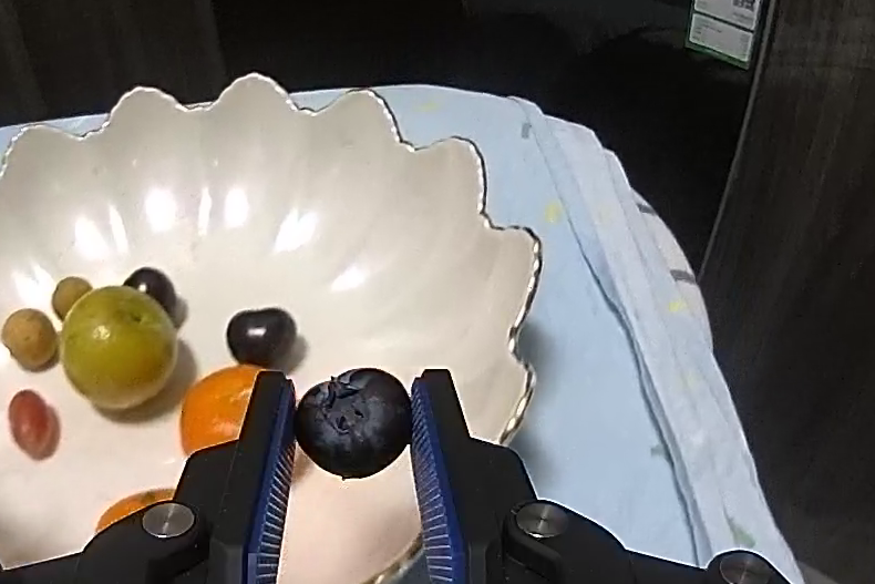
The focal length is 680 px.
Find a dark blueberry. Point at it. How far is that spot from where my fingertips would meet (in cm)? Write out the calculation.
Where the fingertips would meet: at (356, 395), depth ≈ 12.9 cm
Dark blueberry: at (350, 420), depth ≈ 11.1 cm
Ahead = object depth - fingertip depth = 11.1 - 12.9 = -1.8 cm
Right of the fingertips ≈ -0.1 cm
Down from the fingertips ≈ -0.1 cm
Distance = sqrt(ahead^2 + right^2 + down^2) = sqrt((-1.8)^2 + (-0.1)^2 + (-0.1)^2) = 1.8 cm
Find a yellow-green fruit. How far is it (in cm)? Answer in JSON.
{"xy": [116, 330], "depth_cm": 24.1}
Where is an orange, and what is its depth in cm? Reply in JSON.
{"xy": [215, 405], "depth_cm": 22.1}
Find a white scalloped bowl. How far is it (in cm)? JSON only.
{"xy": [258, 200], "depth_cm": 33.2}
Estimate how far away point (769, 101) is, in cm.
35.3
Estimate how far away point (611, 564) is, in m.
0.07
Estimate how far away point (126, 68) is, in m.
0.77
